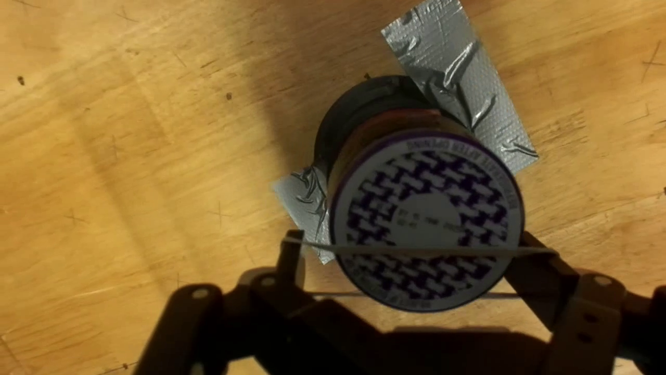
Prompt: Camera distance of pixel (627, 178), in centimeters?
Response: 25.1 centimeters

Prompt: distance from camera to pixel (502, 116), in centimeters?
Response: 24.5 centimeters

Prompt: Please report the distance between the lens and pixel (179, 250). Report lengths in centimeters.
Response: 28.4 centimeters

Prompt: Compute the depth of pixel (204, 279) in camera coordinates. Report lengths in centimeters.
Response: 28.9 centimeters

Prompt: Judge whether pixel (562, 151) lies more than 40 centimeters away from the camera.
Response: no

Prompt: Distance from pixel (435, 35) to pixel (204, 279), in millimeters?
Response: 235 millimeters

